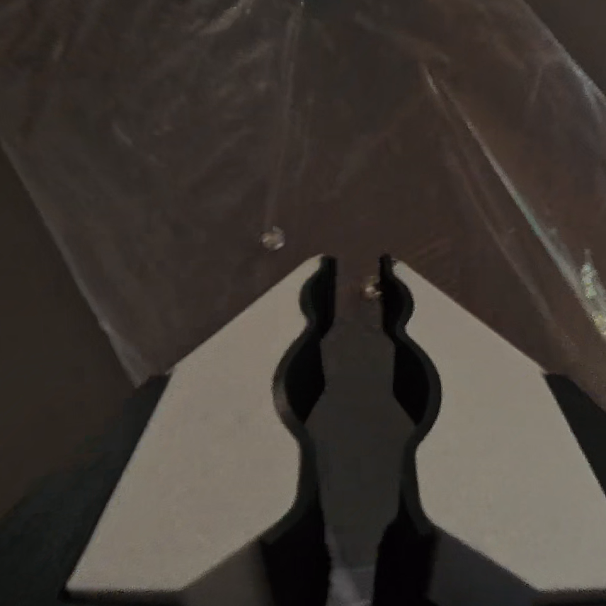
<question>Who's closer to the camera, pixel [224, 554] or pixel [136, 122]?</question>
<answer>Pixel [224, 554] is nearer.</answer>
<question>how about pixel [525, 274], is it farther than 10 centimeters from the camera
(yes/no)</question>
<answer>Yes</answer>
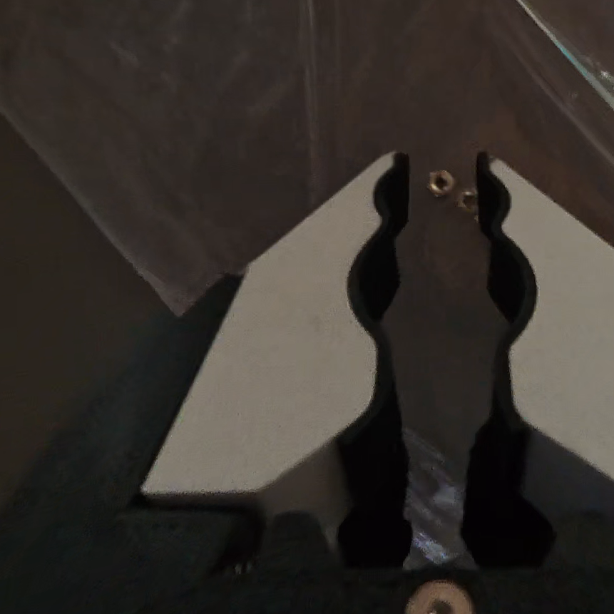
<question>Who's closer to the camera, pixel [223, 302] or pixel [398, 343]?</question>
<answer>Pixel [223, 302] is nearer.</answer>
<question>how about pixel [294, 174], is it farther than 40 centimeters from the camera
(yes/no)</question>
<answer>No</answer>
